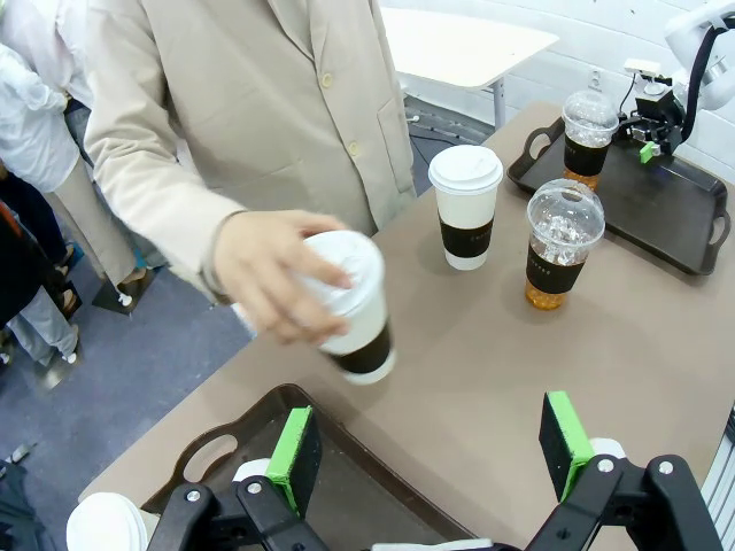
**what depth is the point at (302,80) at
A rough figure will do.**
About 50 cm

**So how far is the point at (701,265) from the point at (521,141)? A rough figure will do.**
About 42 cm

**Is the point at (639,129) set back farther from the camera than the point at (521,141)? Yes or no?**
No

**Give me the direct distance from the point at (543,94) to the point at (302,80). A rough figure will do.**
About 201 cm

